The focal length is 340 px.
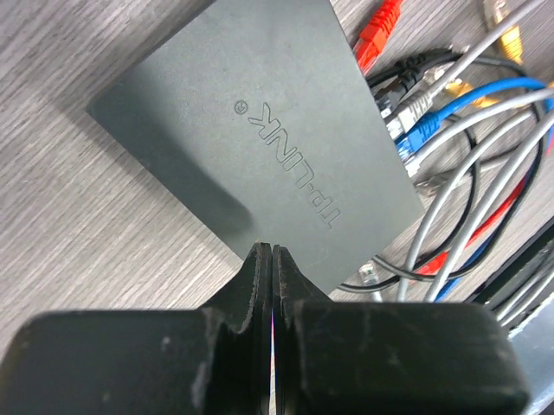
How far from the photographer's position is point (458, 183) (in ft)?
0.817

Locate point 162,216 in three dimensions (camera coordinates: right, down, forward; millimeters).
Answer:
(-60, 4, 175)

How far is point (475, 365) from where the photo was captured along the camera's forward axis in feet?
0.101

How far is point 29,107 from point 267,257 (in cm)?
11.0

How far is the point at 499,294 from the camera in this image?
38.1 centimetres

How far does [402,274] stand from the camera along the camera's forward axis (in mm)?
245

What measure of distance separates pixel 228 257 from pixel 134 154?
0.093m

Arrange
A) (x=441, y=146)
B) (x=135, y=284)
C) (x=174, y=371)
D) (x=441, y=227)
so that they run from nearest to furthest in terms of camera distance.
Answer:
1. (x=174, y=371)
2. (x=135, y=284)
3. (x=441, y=146)
4. (x=441, y=227)

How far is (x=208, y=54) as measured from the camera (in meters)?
0.126

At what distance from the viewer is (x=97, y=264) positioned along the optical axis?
17.2 centimetres

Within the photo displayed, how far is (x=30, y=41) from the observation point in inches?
4.87

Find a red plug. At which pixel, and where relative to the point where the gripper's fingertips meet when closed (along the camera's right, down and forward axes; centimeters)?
(378, 35), offset (5.4, -10.5, 2.0)

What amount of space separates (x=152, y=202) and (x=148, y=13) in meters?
0.084

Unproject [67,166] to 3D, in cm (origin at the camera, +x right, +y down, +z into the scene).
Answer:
(-9.1, -1.9, 14.7)

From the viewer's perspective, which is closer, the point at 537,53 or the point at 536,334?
the point at 537,53

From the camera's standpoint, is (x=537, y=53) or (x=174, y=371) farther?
(x=537, y=53)

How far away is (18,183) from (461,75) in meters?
0.252

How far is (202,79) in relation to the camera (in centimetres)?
12.9
